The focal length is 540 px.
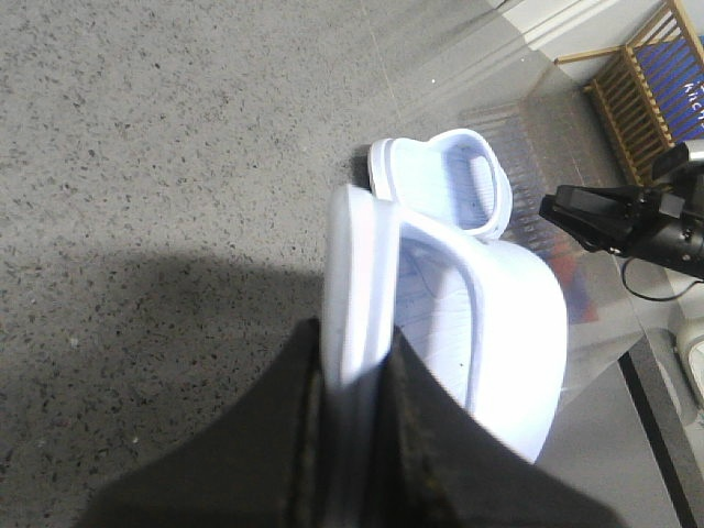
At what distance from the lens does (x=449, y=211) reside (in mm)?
467

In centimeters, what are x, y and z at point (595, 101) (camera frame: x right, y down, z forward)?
(64.3, -36.5, 144.1)

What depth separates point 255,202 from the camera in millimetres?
303

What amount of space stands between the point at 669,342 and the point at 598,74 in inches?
27.52

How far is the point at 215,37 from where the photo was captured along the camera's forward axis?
0.331m

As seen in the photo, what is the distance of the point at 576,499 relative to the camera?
6.2 centimetres

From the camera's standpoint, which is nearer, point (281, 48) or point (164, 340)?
point (164, 340)

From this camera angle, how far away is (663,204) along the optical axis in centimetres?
49.7

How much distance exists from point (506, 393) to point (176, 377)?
138mm

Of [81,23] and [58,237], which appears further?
[81,23]

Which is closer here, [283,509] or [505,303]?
[283,509]

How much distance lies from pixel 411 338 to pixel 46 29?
20.9 centimetres

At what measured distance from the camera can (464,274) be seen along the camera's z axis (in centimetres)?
15.3

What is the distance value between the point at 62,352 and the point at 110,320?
22 mm

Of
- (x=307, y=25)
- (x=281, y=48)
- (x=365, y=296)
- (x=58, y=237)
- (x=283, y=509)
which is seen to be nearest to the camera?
(x=283, y=509)

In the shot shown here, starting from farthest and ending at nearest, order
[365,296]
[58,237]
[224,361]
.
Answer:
[224,361] → [58,237] → [365,296]

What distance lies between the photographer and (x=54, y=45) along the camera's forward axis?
240mm

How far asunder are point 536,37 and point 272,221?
1.006m

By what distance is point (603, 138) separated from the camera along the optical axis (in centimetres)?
143.6

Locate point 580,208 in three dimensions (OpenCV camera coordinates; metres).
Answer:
(0.220, -0.030, 0.526)

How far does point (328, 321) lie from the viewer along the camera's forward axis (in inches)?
4.38

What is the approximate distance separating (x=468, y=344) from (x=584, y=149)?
1129 mm

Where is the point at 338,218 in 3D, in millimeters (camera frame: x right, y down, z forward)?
(-3, -5, 122)
